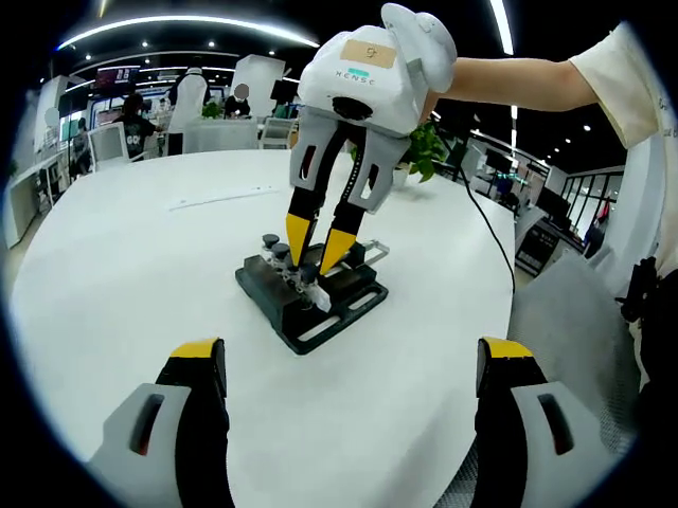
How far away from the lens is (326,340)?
0.21 m

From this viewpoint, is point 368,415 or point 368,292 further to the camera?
point 368,292

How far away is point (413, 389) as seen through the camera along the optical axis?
0.569ft

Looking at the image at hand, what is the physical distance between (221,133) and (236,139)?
0.347 feet

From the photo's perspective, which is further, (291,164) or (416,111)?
(291,164)

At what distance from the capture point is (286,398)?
0.476 feet

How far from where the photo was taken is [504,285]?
38.6cm

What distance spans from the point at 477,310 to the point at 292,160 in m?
0.33

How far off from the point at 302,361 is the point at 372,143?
0.19 metres

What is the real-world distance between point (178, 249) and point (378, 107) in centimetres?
32.0

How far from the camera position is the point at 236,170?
0.63 m

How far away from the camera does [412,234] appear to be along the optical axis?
49.0 cm

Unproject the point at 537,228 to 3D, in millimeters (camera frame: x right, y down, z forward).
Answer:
(2165, -199, 1866)

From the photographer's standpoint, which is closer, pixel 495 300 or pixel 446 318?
pixel 446 318

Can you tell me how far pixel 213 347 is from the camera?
0.09 m

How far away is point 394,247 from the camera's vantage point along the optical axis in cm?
41.4

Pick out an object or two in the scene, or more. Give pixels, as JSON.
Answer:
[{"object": "glass vial", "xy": [319, 297]}]

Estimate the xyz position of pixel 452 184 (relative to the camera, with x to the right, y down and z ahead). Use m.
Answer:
(0.791, -0.458, 1.511)
